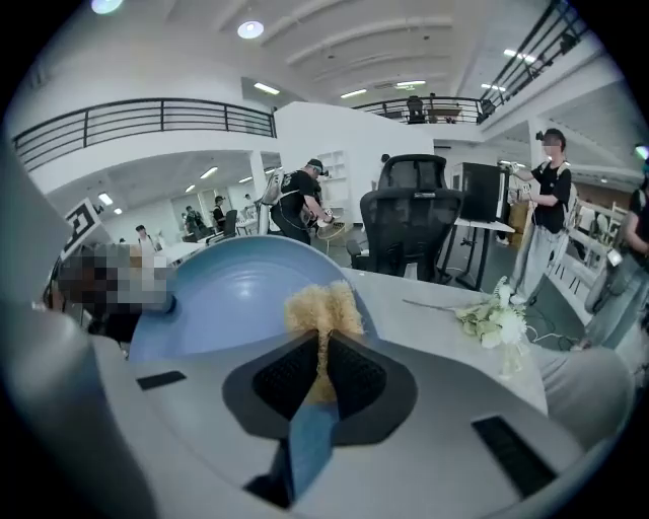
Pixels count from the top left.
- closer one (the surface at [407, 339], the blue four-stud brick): not in view
